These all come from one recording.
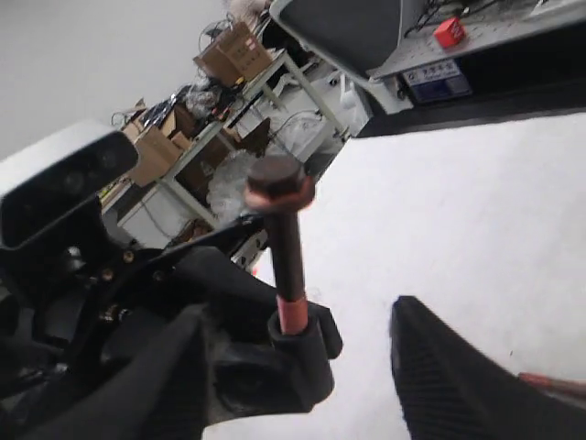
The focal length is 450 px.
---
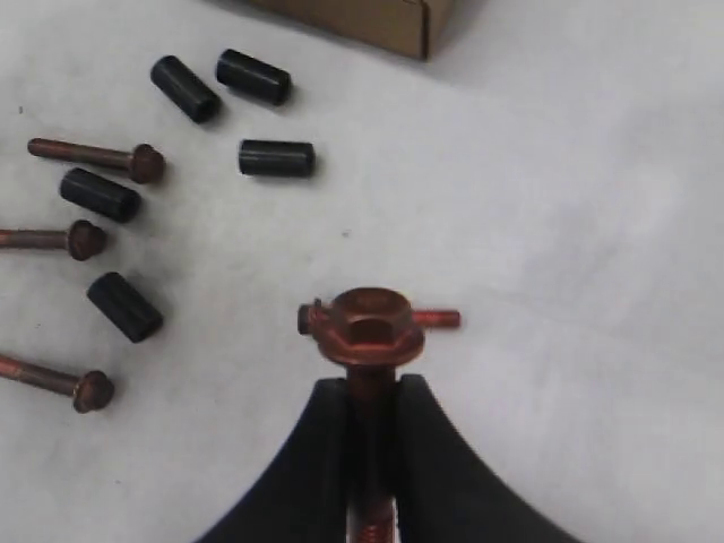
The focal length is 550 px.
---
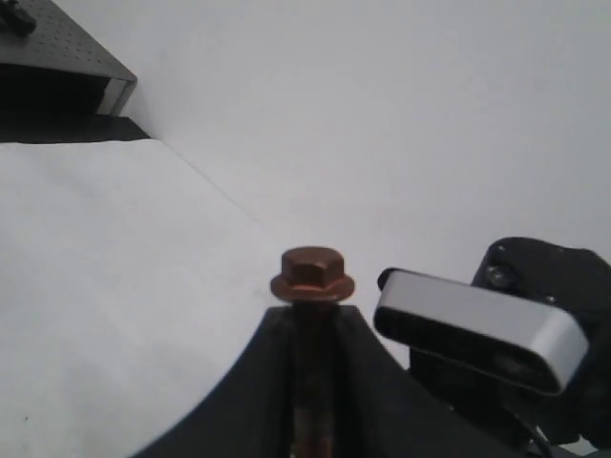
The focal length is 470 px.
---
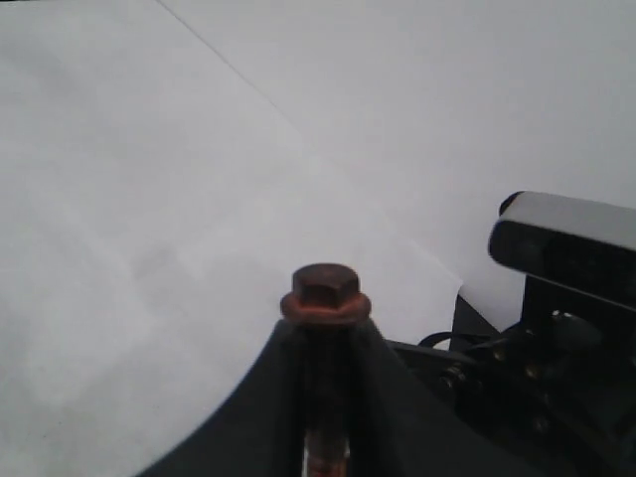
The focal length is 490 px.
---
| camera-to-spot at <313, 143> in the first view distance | 2812 mm |
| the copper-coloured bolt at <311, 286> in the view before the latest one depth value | 104 mm |
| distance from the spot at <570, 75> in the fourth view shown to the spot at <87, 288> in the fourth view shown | 463 mm |
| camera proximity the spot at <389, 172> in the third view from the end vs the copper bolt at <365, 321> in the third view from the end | The copper bolt at <365, 321> in the third view from the end |
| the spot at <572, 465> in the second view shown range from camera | 253 mm |
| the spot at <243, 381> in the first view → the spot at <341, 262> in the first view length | 458 mm |
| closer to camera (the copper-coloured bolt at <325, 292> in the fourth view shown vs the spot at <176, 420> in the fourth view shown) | The copper-coloured bolt at <325, 292> in the fourth view shown |
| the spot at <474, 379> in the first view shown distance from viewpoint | 79 mm |
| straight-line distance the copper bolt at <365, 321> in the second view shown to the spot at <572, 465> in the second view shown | 203 mm |
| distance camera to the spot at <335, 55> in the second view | 290 mm |
